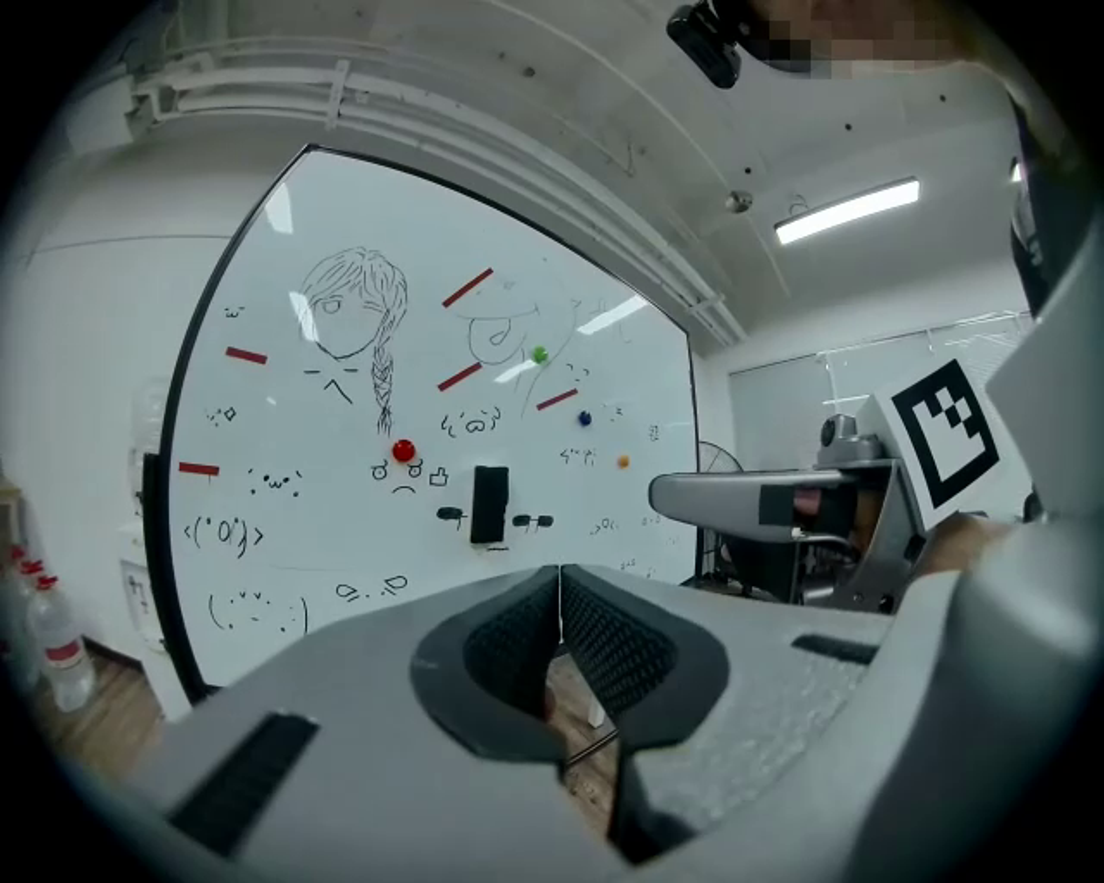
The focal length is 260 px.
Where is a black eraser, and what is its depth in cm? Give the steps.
Pixel: (490, 506)
Endpoints: (487, 543), (492, 465)
Span in pixels = √((492 - 487)² + (543 - 465)²) = 78 px
Actual span ≈ 11.5 cm
Distance = focal length × actual span / span in pixels = 260 × 11.5 / 78 = 38.3 cm
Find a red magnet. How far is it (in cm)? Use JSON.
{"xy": [402, 450], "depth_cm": 31.1}
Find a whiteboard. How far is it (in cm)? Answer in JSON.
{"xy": [328, 557], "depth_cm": 24.7}
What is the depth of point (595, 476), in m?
0.521
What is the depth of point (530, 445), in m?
0.438
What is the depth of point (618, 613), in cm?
7.2
